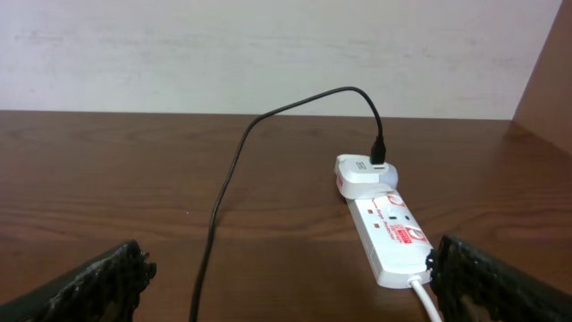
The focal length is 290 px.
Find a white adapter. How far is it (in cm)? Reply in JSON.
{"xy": [398, 247], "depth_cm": 28.5}
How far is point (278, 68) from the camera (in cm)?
58.1
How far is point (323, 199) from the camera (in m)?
0.386
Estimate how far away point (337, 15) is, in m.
0.539
